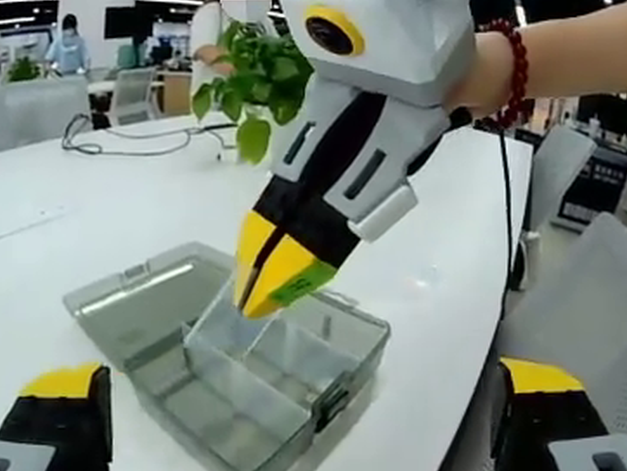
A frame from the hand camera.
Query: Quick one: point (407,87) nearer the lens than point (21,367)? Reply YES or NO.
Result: YES
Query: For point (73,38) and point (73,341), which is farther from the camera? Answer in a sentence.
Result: The farther one is point (73,38).
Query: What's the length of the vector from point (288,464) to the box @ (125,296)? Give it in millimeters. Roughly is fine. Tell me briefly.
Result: 204 mm or so.
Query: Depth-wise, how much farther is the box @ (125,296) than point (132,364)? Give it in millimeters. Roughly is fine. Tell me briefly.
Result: Around 79 mm deeper.
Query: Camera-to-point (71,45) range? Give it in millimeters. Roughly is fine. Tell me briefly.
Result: 2902 mm, roughly.
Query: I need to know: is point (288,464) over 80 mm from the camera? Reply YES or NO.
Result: YES
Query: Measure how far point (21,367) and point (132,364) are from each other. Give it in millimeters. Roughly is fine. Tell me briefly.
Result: Close to 125 mm.
